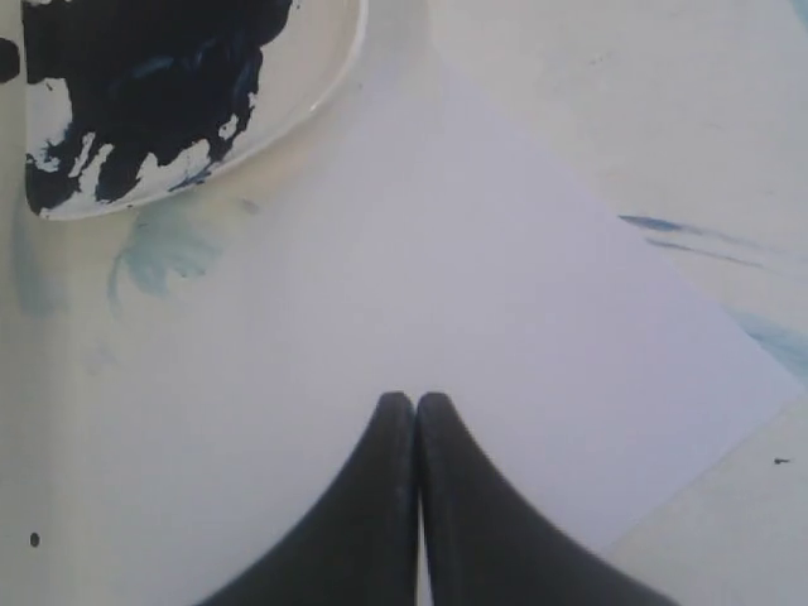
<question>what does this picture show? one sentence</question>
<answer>A wrist-camera view of dark gripper fingers over a plain white sheet on a stained pale surface, with a black-smeared dish partly visible at the top left.</answer>
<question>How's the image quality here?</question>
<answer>It's a bit soft and low in contrast, with the white sheet blending into the pale surface in places.</answer>
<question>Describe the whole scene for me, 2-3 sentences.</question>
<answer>A blank white sheet lies at an angle on an off-white surface marked with blue-green smears and a few dark specks. At the top left is part of a pale, round-edged dish or tray with a lot of black, paint-like stuff in it. Two dark gripper fingers come in from the bottom edge, close together.</answer>
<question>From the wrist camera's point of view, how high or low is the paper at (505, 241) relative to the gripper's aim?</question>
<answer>For the arm to point straight at the paper at (505, 241), its up/down shift in the gripper's own frame is 0.2 cm up.</answer>
